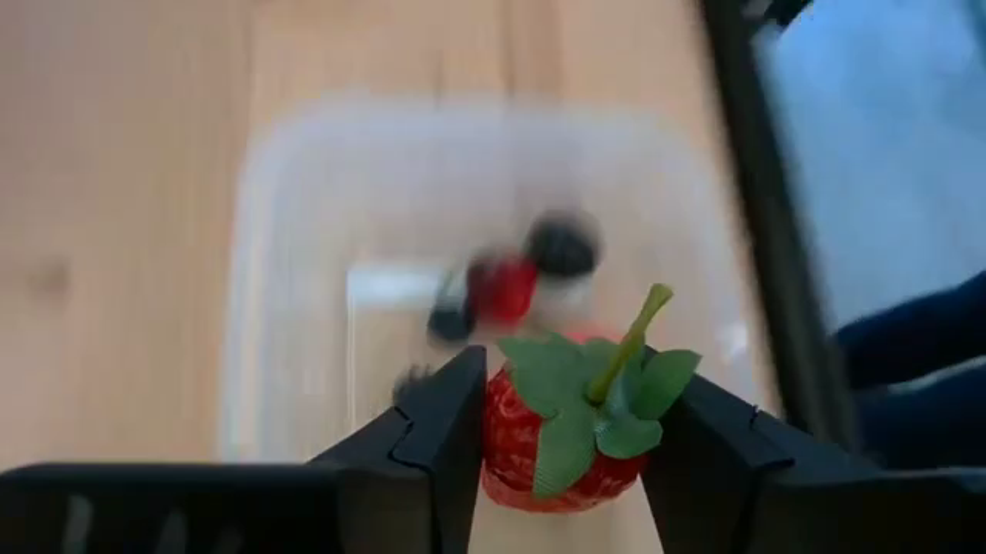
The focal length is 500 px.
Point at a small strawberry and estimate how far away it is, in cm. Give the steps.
Pixel: (580, 399)
Edges: (484, 446), (694, 371)
Size in the image = √((694 − 484)² + (446 − 371)²) = 223 px
True size ≈ 3.6 cm
Depth = focal length × true size ÷ size in the image = 500 × 3.6 ÷ 223 = 8.1 cm
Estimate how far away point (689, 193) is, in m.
0.201
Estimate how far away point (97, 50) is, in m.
0.165
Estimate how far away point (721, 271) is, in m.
0.194
